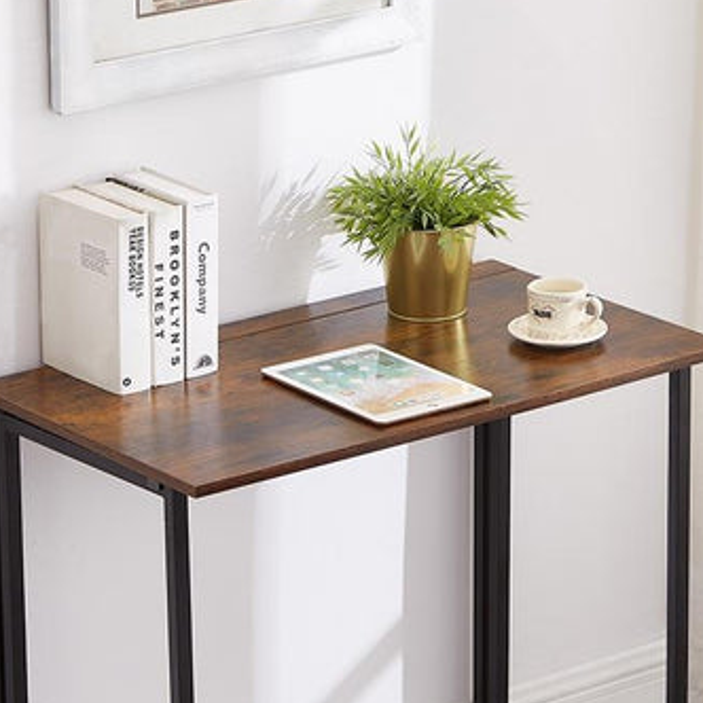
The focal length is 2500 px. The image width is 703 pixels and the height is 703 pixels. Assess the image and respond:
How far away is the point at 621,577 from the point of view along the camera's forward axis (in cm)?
422

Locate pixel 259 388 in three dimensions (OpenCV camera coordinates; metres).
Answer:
(-0.12, 0.05, 3.38)

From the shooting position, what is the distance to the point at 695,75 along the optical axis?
4.07 meters

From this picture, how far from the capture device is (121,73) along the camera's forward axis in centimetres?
337

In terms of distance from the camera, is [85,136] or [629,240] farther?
[629,240]

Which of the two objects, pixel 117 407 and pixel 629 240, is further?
pixel 629 240

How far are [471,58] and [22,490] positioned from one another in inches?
37.5

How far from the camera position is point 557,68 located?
389 cm

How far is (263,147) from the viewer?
3.59 metres

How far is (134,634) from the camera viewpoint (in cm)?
363

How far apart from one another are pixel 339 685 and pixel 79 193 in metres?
0.97

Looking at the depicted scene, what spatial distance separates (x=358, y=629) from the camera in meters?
3.90

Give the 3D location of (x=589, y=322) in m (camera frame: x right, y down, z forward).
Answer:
(0.34, -0.04, 3.53)

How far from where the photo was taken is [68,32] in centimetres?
331

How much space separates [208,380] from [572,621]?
41.0 inches

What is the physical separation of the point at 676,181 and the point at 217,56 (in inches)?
37.8

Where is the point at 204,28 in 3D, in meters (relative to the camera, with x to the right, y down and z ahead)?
(-0.20, -0.44, 3.45)

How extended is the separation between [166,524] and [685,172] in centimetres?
136

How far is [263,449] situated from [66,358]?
0.37 metres

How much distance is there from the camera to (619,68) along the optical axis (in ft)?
13.0

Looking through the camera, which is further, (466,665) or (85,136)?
(466,665)
